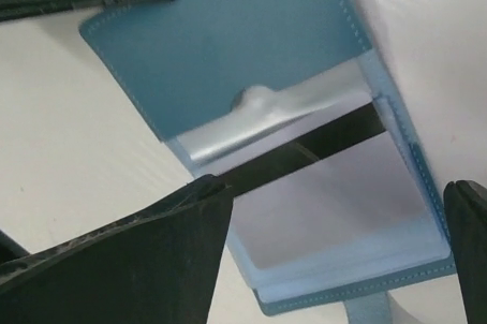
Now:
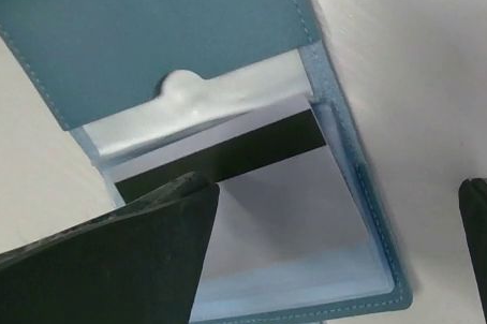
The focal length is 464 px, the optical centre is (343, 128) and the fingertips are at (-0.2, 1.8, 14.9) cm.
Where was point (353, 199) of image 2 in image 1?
[411, 175]
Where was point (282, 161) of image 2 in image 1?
[347, 149]
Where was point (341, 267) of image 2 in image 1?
[402, 239]
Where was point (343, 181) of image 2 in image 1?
[402, 160]
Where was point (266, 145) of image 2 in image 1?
[334, 136]
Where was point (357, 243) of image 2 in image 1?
[416, 214]
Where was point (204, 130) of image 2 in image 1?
[279, 129]
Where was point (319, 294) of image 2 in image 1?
[382, 266]
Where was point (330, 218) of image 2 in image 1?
[391, 195]
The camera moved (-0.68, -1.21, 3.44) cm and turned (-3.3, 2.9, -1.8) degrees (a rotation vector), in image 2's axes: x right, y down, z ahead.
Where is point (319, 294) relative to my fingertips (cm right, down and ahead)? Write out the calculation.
Match in image 1: (382, 266)
Lens distortion: small
Corrected for the turn = (382, 266) rotated by (3.3, -2.9, 1.8) degrees = (354, 238)
Shift in y = 238 - 294 = -56 px
Pixels from centre = 238 - 128 = 110 px
Depth = (focal length * move down - pixels from centre * move ahead) / shift = (464 * (-1.21) - 110 * 3.44) / (-56) = (-561.44 - 378.4) / (-56) = -939.84 / (-56) = 16.8 cm
Right of the camera = (x - centre x) * depth / focal length = (319 - 343) * 16.8 / 464 = -0.9 cm
Down from the camera = (y - centre y) * depth / focal length = (294 - 128) * 16.8 / 464 = 6.0 cm
From the fingertips = (right, down, depth) - fingertips = (-0.9, 6.0, 16.8) - (-0.2, 1.8, 14.9) = (-0.7, 4.2, 1.9) cm
Is that point where the fingertips would close? no
